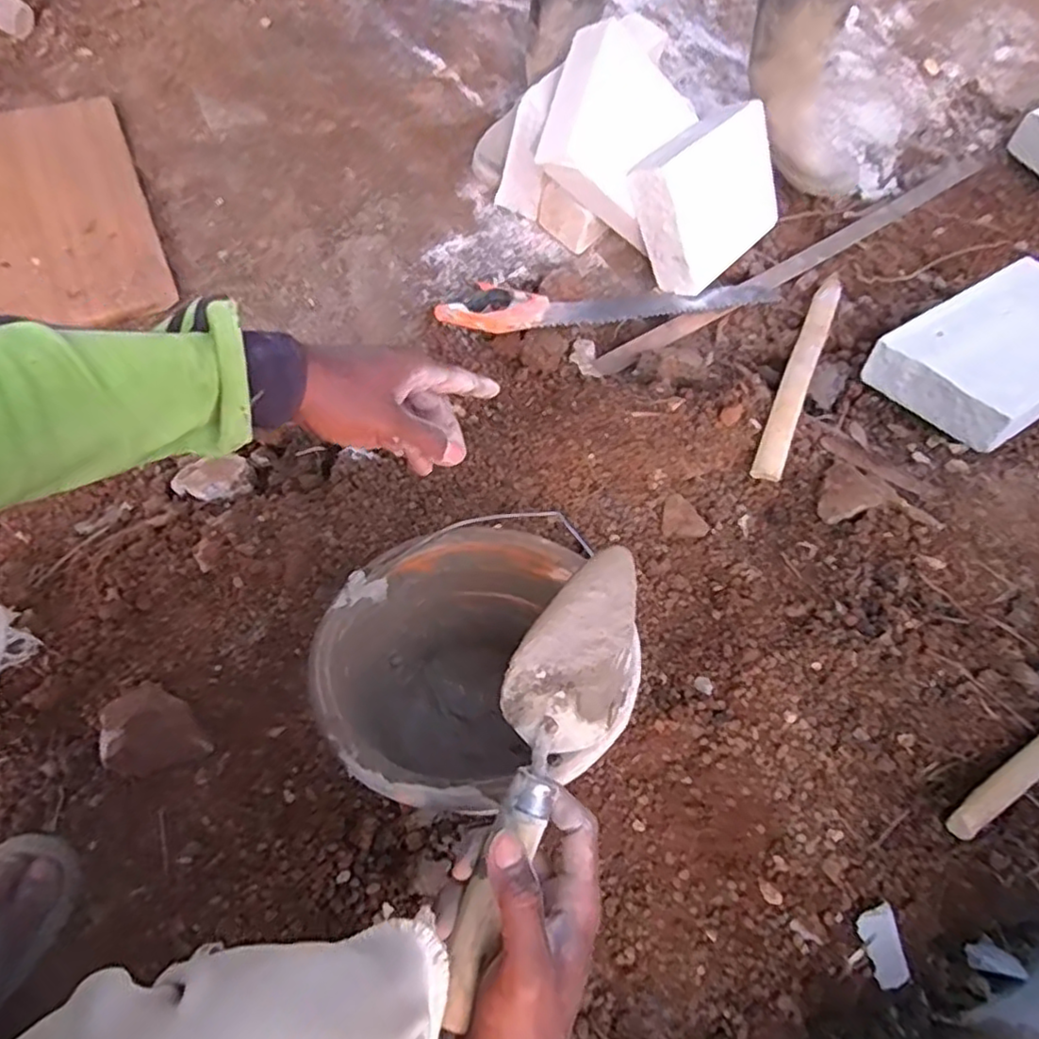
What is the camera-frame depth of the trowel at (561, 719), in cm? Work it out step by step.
Edge pixels: (621, 547), (449, 1031)
Physical size parallel to the image plane: about 31.4 cm
Apparent size = sqrt((621 - 449)^2 + (1031 - 547)^2) = 514 px
Focal length: about 670 px
Depth = focal length * physical size / apparent size = 670 * 31.4 / 514 = 40.9 cm
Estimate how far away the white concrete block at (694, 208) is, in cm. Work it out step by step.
Edge pixels: (756, 100), (664, 291)
Physical size parallel to the image plane: about 34.8 cm
Apparent size = sqrt((756 - 664)^2 + (291 - 100)^2) = 212 px
Depth = focal length * physical size / apparent size = 670 * 34.8 / 212 = 110.0 cm
